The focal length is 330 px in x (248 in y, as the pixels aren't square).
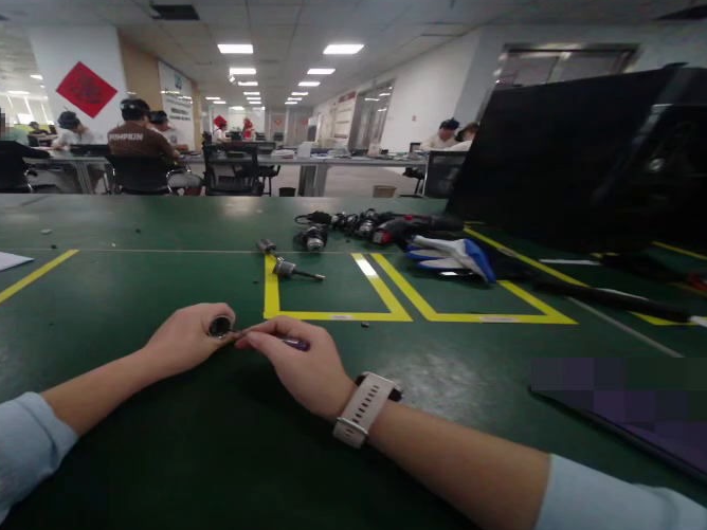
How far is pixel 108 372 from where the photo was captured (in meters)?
0.227

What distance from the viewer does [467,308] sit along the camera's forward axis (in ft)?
1.764

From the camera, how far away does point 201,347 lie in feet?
0.976

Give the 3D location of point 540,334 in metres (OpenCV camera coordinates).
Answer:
(0.216, 0.115, 0.503)

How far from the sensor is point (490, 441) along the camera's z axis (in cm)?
24.4

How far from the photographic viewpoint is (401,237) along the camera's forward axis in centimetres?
80.4

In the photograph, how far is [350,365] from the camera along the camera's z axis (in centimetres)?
36.8

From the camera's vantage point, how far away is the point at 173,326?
0.945 ft

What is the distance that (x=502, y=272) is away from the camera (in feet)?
2.292

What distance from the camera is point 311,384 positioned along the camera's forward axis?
0.830 ft

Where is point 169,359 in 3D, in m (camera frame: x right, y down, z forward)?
(-0.165, 0.116, 0.267)
